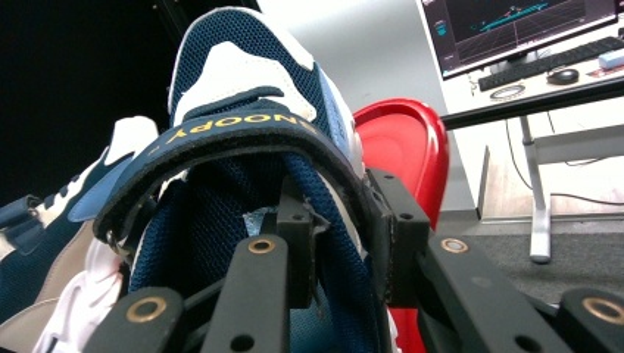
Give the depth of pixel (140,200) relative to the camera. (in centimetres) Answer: Maybe 8.5cm.
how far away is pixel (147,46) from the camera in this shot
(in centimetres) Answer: I'd say 126.9cm.
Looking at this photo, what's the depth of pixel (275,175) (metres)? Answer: I'd say 0.108m.
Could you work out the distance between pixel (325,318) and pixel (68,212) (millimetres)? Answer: Looks like 250mm.
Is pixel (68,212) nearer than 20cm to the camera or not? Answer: No
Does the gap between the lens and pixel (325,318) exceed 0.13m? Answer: No
